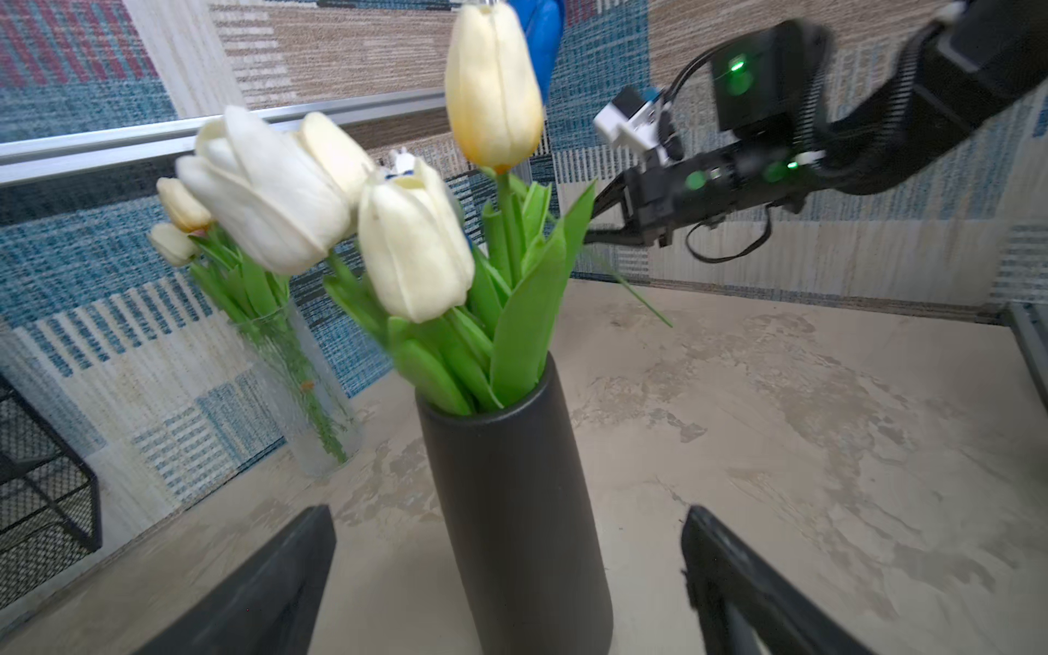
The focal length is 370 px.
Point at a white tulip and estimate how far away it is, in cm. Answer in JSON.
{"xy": [412, 242], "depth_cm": 10.5}
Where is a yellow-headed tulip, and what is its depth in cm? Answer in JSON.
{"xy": [493, 91], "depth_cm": 11.3}
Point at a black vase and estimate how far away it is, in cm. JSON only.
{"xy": [504, 460], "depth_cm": 16.0}
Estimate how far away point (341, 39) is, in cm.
54.3
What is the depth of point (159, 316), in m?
0.447
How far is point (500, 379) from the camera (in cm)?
15.3
